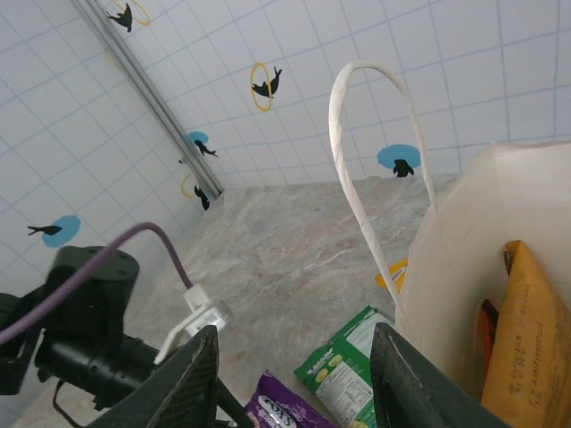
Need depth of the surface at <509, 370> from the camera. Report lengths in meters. Looks like 0.184 meters.
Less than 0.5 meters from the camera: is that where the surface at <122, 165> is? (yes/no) No
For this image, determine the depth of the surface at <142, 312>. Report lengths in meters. 0.728 meters, roughly.
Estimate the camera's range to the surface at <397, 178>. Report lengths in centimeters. It's roughly 68.6 centimeters from the lens.
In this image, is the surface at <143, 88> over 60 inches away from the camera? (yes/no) No
